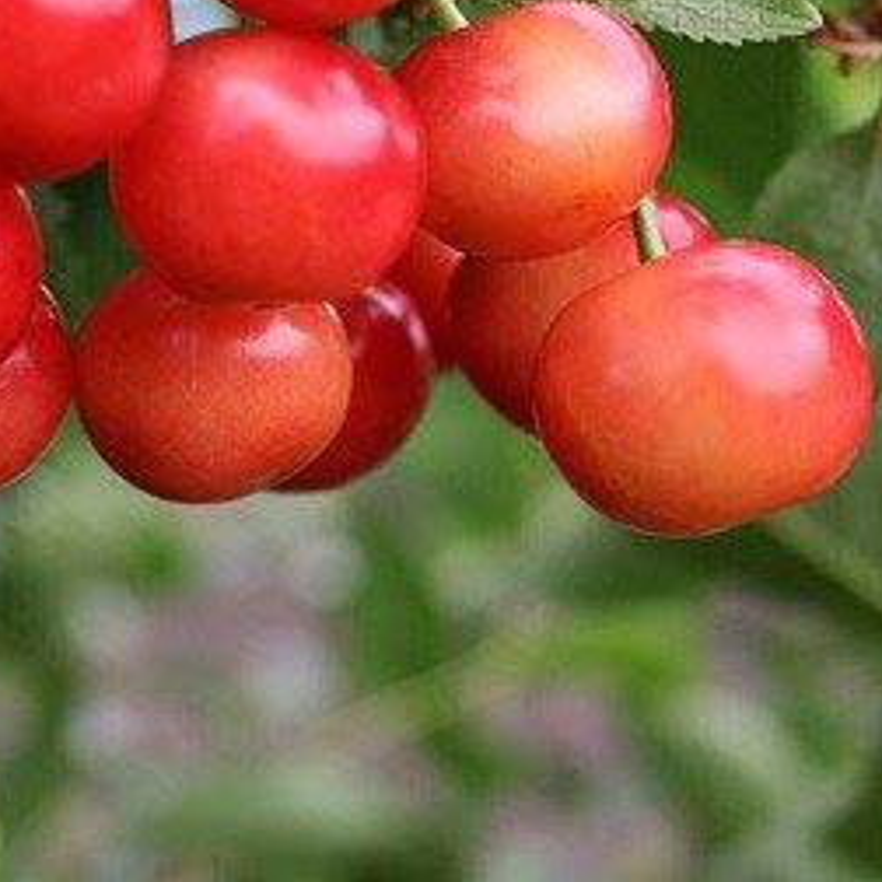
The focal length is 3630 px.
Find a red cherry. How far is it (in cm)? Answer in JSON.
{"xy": [705, 390], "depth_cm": 22.2}
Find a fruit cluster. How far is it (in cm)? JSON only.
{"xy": [218, 180], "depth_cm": 21.1}
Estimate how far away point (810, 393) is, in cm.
22.4
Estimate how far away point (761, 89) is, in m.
0.31
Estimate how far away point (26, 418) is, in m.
0.23
